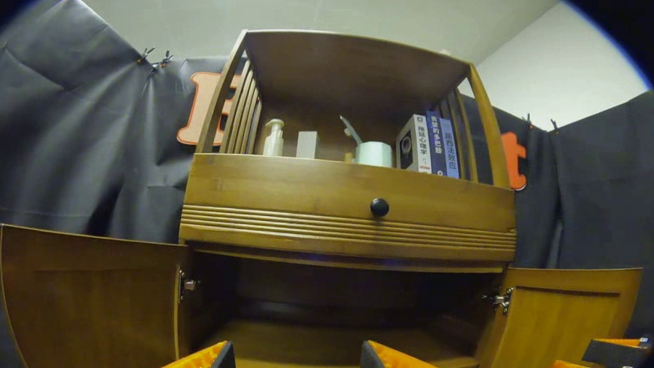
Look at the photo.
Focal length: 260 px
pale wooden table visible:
no
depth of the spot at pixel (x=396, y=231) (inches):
12.8
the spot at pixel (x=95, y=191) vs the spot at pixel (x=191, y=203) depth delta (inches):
7.8
